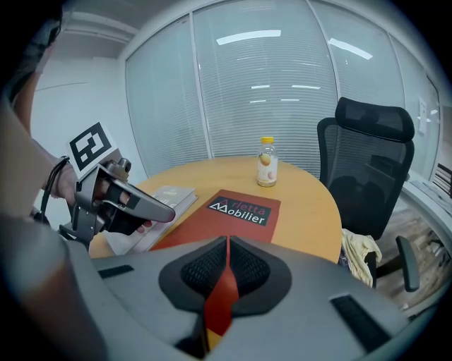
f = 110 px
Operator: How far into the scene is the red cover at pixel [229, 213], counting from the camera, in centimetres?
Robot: About 21 centimetres
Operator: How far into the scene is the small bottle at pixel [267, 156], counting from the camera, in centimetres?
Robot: About 31 centimetres
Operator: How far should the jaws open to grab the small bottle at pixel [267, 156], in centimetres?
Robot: About 6 centimetres
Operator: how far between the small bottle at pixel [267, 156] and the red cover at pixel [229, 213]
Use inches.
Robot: About 8 inches
